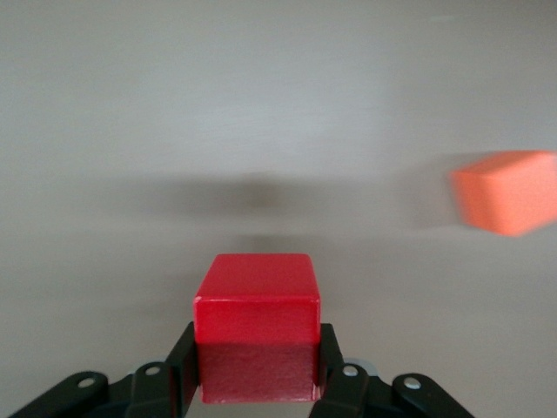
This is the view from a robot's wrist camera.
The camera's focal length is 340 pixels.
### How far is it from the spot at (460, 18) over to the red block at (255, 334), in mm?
275 millimeters

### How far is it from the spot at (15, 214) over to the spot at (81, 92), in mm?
109 millimeters

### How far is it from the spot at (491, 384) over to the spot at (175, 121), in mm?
373 millimeters

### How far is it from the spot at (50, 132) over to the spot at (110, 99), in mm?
52 millimeters

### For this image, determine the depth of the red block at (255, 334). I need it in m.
0.134 meters

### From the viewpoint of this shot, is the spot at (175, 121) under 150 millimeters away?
nope

